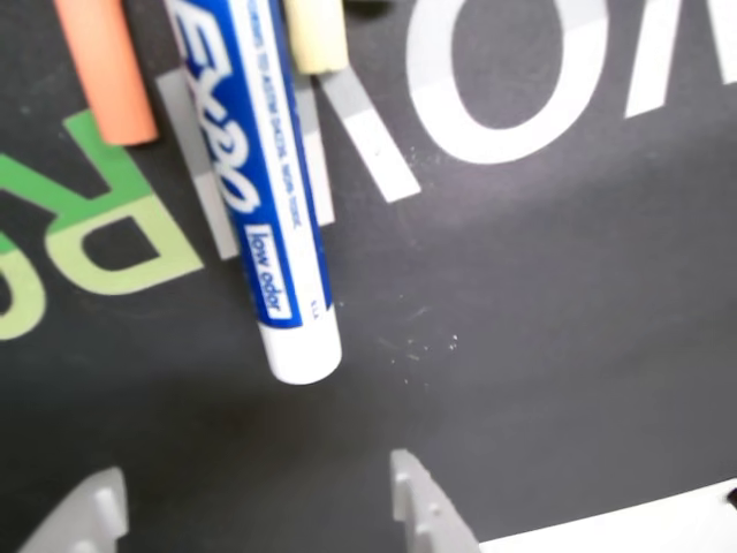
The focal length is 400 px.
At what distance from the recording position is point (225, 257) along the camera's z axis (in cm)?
9.7

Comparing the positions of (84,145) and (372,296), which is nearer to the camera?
(84,145)

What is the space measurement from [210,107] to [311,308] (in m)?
0.042

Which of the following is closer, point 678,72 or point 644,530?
point 678,72

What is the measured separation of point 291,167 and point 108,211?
4.8cm

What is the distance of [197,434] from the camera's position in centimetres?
13.3

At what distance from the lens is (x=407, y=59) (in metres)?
0.076

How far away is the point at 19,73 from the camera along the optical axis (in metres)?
0.073

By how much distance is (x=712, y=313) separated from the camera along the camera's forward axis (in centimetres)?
11.7

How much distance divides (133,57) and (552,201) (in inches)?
3.54

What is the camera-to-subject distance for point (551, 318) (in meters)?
0.114

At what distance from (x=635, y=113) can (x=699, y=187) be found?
1.10 inches

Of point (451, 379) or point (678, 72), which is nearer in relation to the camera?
point (678, 72)

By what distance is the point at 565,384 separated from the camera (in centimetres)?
13.1

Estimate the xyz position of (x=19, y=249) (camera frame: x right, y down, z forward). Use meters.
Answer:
(-0.081, -0.008, 0.093)

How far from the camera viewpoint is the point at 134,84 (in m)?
0.070

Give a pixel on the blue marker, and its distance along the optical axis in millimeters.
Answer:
(257,197), 71 millimeters

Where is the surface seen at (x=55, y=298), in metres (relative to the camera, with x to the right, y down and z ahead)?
(-0.078, 0.004, 0.101)
